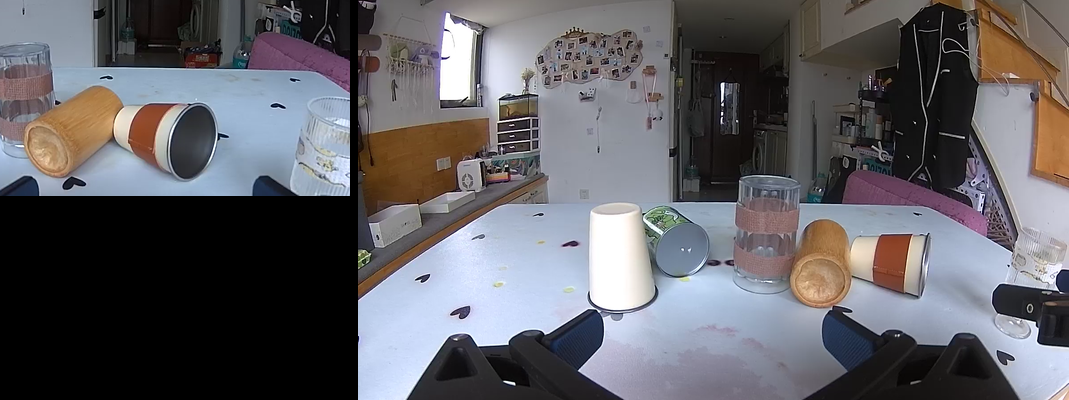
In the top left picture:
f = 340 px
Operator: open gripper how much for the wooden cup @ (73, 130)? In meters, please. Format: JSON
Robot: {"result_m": 0.066}
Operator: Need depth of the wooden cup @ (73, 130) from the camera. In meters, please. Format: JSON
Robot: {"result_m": 0.343}
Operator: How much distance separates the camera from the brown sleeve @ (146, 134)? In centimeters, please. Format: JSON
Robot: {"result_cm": 35.1}
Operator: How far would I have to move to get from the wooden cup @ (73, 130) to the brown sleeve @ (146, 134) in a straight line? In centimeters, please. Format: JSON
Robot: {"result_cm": 7.6}
